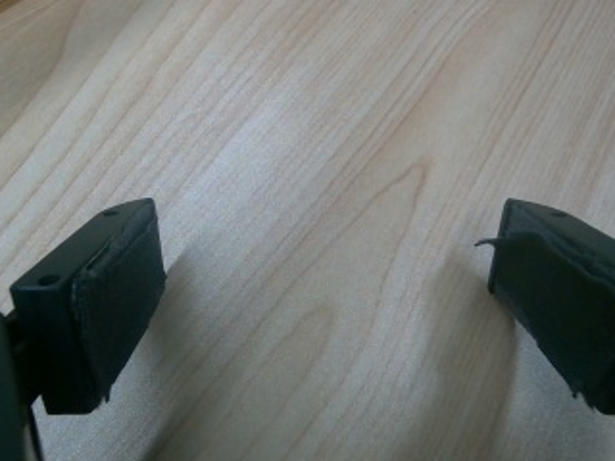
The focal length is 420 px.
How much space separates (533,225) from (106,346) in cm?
7.8

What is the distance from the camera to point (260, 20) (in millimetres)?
139

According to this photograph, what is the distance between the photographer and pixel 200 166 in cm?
11.4

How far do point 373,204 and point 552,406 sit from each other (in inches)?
2.39

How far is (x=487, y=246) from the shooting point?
107 millimetres

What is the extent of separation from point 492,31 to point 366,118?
0.058 m

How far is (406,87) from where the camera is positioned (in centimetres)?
12.8

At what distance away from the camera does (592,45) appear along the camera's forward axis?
0.452 ft

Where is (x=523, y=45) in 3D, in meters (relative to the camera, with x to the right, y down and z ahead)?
(0.070, -0.061, 0.137)

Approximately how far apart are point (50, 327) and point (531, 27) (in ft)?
0.528

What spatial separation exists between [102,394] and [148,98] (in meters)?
0.089

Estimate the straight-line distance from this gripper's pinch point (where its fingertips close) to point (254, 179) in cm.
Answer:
2.6

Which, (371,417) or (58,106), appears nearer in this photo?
(371,417)

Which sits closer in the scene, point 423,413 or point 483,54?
point 423,413

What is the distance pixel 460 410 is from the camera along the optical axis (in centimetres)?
9.0

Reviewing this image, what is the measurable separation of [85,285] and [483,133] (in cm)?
10.9

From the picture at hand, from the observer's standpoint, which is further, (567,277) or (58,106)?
(58,106)

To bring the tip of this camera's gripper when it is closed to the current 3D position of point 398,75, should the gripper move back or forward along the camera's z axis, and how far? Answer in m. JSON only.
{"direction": "forward", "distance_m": 0.018}

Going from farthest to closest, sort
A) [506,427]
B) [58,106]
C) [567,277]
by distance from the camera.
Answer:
[58,106], [506,427], [567,277]

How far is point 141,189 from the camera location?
11.1cm

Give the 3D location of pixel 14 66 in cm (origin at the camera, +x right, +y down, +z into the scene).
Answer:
(-9.2, -5.2, 12.8)

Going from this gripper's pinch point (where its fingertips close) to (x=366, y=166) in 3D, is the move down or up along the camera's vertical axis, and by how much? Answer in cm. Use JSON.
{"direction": "up", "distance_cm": 2.0}

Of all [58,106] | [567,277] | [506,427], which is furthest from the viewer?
[58,106]

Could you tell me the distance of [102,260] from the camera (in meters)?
0.068

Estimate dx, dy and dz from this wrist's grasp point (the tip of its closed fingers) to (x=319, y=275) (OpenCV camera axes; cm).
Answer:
(-0.4, 0.9, -1.0)

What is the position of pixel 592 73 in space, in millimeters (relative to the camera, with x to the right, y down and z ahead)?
(90, -49, 132)

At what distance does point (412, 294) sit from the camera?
0.101m
